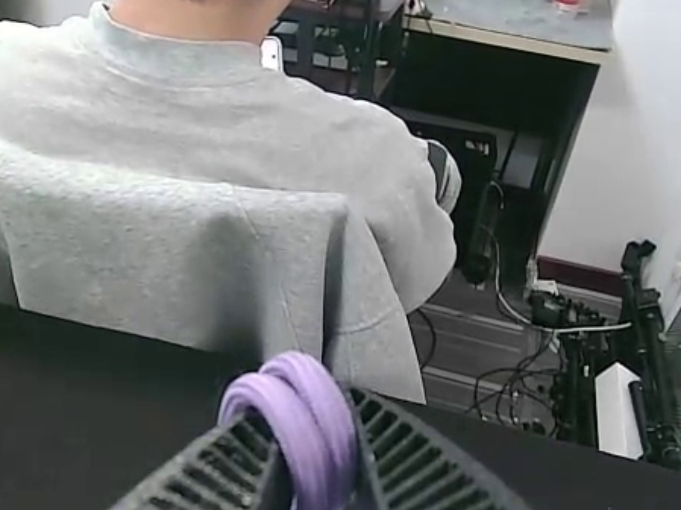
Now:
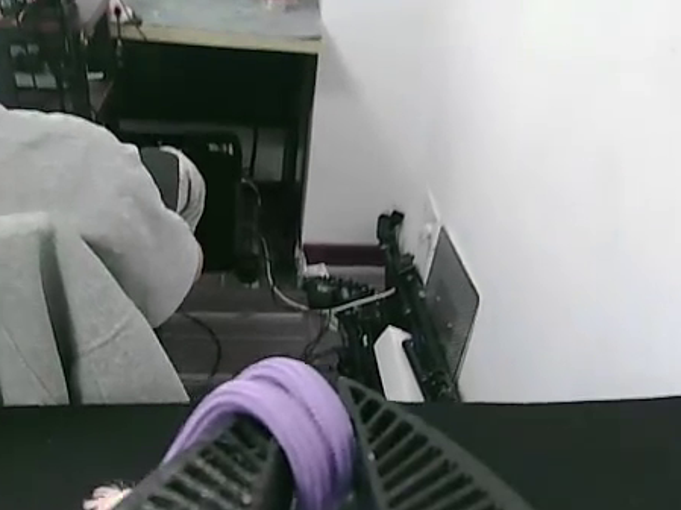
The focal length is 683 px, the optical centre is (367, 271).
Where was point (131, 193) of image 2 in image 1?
[414, 186]
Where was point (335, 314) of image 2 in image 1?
[558, 336]
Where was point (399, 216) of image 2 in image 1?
[651, 247]
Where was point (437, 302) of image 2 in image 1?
[679, 350]
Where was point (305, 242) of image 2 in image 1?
[541, 254]
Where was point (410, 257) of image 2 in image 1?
[655, 293]
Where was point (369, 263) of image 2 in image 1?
[607, 291]
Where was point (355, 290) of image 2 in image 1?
[584, 315]
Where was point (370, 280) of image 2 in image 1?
[604, 308]
